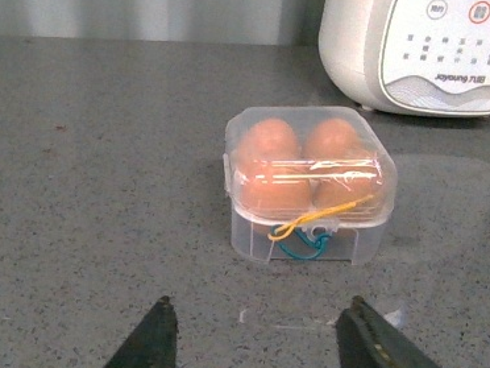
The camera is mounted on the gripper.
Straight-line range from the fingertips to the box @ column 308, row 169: 0.209 meters.
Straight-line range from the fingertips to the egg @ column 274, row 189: 0.205 meters.
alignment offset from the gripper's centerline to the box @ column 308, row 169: 0.049 meters right, then 0.064 meters down.
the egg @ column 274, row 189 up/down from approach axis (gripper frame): 0.074 meters down.
